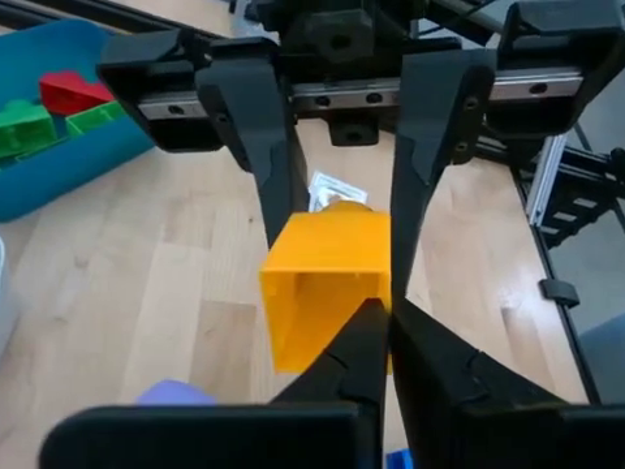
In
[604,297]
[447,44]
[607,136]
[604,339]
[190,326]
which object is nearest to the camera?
[447,44]

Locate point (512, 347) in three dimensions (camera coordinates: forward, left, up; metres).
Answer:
(0.448, -0.221, -0.124)

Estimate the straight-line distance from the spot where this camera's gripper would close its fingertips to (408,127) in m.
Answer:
0.06

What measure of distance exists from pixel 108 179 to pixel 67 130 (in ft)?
0.21

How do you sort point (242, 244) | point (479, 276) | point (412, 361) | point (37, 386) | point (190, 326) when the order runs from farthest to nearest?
point (479, 276) > point (242, 244) > point (190, 326) > point (37, 386) > point (412, 361)

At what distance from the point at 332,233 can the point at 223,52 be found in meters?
0.09

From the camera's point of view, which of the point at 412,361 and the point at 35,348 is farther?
the point at 35,348

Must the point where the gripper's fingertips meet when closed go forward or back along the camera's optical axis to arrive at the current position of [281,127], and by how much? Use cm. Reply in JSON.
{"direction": "forward", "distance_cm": 3.5}

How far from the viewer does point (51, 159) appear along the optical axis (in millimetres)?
346

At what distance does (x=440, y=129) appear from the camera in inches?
5.23

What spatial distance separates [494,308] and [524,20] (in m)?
0.40

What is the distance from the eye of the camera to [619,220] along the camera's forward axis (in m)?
2.07

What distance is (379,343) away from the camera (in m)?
0.08

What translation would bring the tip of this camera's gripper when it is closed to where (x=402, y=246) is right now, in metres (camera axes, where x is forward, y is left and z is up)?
(0.020, -0.010, 0.016)

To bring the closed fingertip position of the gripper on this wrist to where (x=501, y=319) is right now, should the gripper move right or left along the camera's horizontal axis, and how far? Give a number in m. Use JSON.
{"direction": "right", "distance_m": 0.198}

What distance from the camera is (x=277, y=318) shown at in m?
0.11

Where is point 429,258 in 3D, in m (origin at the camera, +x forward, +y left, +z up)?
(0.481, -0.136, -0.028)

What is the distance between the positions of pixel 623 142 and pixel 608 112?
0.34 metres

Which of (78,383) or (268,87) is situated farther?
(78,383)

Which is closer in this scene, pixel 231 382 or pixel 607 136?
pixel 231 382

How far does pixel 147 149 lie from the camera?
1.444 feet

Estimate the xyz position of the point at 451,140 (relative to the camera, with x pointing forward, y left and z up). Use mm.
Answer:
(146, -49, 33)

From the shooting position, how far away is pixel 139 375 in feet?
1.07

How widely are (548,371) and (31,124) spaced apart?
0.56 m

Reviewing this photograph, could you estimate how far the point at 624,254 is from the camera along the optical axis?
6.351 ft

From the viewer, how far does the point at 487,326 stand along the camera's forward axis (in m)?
0.45
